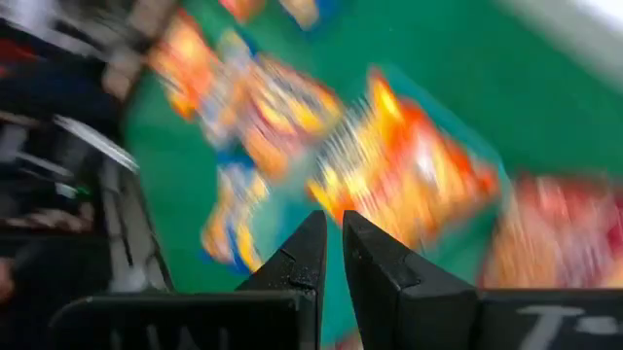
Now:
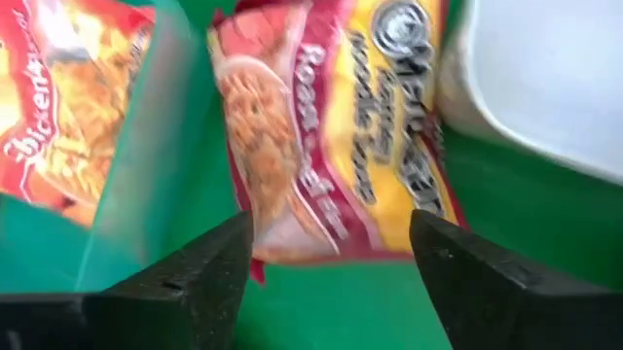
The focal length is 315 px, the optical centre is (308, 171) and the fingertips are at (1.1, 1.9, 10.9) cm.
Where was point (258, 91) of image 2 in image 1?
[537, 258]
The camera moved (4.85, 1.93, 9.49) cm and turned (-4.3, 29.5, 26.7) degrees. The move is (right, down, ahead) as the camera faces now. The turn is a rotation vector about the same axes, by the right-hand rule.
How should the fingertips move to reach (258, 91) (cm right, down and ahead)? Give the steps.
In image 1: (537, 258)
Lens distortion: small
Without the rotation = (537, 258) rotated by (4.3, -29.5, -26.7) degrees = (354, 163)
Disparity in x = 354 - 258 = 96 px
Pixels from centre = 354 - 308 = 46 px
Depth = (focal length · move right - pixels from centre · move ahead) / disparity = (315 · 4.85 - 46 · 9.49) / 96 = (1527.75 - 436.54) / 96 = 1091.21 / 96 = 11.4 cm
Right of the camera = (x - centre x) · depth / focal length = (258 - 308) · 11.4 / 315 = -1.8 cm
Down from the camera = (y - centre y) · depth / focal length = (91 - 171) · 11.4 / 315 = -2.9 cm
From the fingertips = (right, down, depth) - fingertips = (-1.8, -2.9, 11.4) - (1.1, 1.9, 10.9) = (-2.9, -4.8, 0.5) cm
Between the fingers? no
